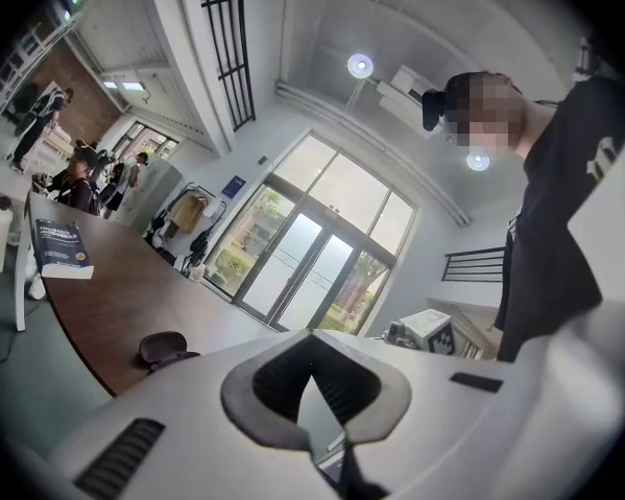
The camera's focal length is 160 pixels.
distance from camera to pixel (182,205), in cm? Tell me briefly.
Pixel (182,205) has a depth from the camera of 220.4 centimetres.
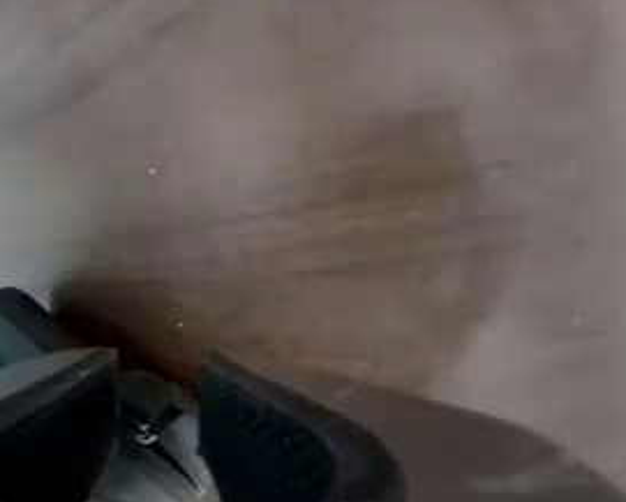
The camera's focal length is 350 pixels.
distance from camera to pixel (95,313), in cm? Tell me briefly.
Pixel (95,313) has a depth from the camera of 15.9 centimetres.
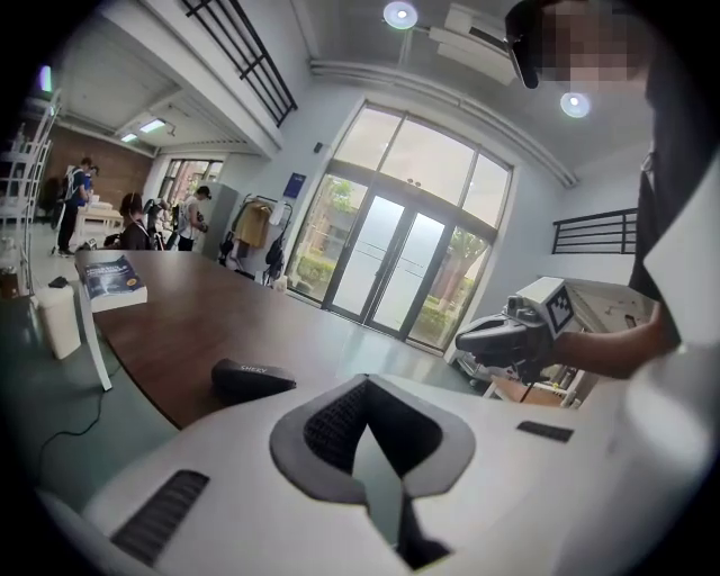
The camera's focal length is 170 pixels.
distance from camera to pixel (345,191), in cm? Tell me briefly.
Pixel (345,191) has a depth from the camera of 288.7 centimetres.
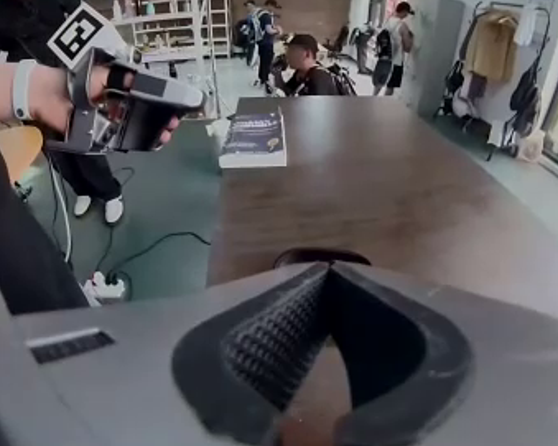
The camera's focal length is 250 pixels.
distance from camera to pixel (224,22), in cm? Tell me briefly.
Pixel (224,22) has a depth from the camera of 428.8 centimetres.
